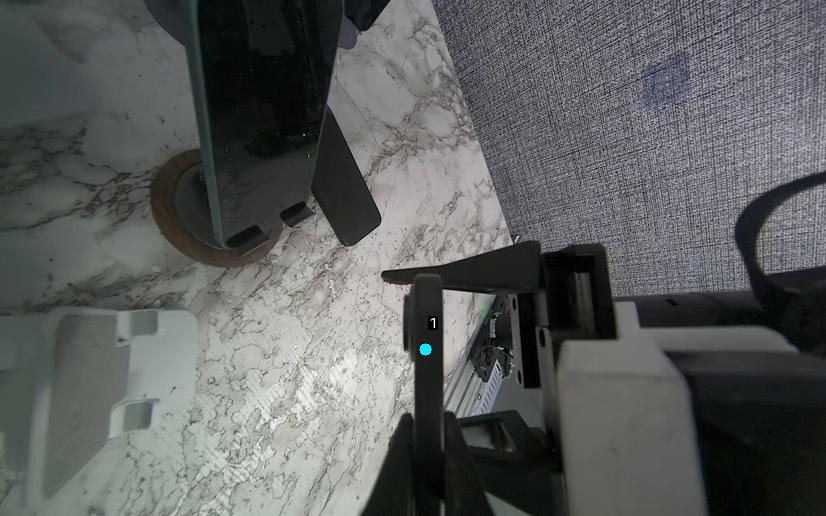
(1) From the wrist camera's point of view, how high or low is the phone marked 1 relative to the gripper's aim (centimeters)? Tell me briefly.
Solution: 3.0 cm up in the tool frame.
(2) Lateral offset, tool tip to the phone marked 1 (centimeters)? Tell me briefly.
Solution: Approximately 0.1 cm to the right.
